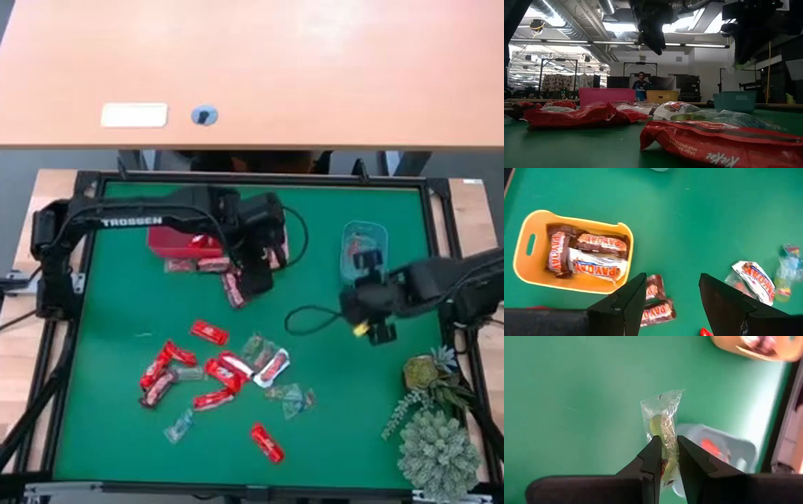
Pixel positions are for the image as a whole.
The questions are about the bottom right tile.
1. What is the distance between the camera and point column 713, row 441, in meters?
0.281 m
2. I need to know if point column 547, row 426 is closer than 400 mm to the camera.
yes
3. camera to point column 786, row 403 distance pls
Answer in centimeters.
34.6 cm
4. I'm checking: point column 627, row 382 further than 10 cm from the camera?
yes
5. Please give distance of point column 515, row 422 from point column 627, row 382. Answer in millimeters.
140 mm
